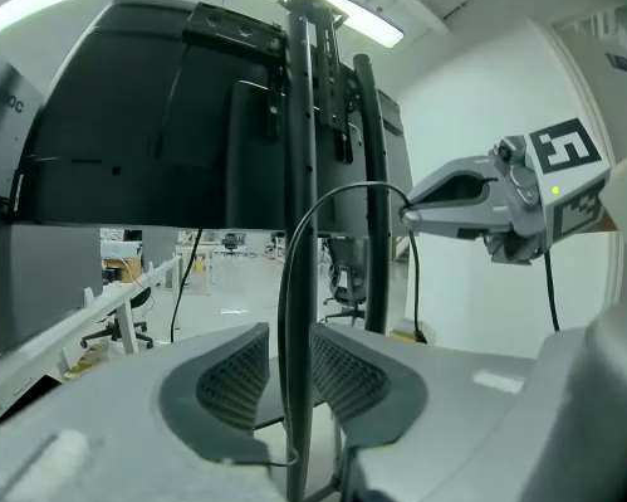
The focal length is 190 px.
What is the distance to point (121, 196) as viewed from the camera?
180 mm

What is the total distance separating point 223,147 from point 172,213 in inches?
5.69

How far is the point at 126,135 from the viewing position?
18.1cm

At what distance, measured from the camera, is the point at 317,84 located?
324 millimetres

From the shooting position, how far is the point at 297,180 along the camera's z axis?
0.256 meters

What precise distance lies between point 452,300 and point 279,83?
1571 mm

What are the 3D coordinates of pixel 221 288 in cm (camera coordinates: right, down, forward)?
(-155.2, 67.5, 300.7)

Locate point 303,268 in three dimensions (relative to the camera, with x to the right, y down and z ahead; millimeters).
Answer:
(-14, 25, 264)

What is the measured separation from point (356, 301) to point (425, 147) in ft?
4.871

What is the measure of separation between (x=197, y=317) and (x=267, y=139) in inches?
87.07

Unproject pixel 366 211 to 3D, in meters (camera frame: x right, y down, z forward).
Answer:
(0.134, -0.096, 0.469)

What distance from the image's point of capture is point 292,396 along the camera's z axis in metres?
0.275

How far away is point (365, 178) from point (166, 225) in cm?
45.6

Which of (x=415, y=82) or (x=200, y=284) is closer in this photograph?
(x=415, y=82)

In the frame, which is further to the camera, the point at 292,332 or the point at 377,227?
the point at 377,227

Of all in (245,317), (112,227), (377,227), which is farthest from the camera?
(245,317)

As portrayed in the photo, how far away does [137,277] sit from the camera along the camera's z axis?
668 millimetres

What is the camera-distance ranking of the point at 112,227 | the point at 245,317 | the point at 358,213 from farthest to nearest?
the point at 245,317, the point at 358,213, the point at 112,227

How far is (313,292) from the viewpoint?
274 millimetres

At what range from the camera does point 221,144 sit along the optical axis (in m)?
0.276

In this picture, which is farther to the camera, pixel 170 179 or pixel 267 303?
pixel 267 303

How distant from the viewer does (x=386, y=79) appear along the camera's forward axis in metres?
1.543

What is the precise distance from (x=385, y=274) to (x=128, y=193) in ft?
1.572
